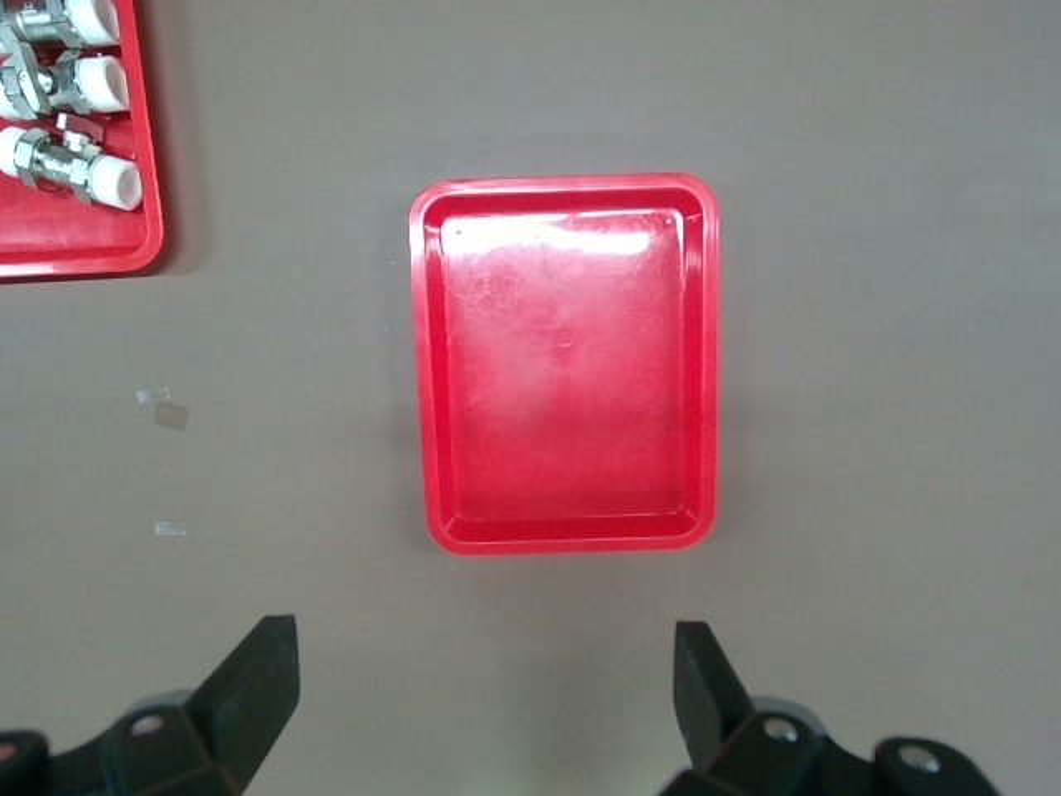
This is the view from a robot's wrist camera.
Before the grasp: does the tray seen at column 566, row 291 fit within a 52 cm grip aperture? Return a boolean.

true

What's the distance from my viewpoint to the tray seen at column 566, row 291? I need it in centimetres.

about 58.1 cm

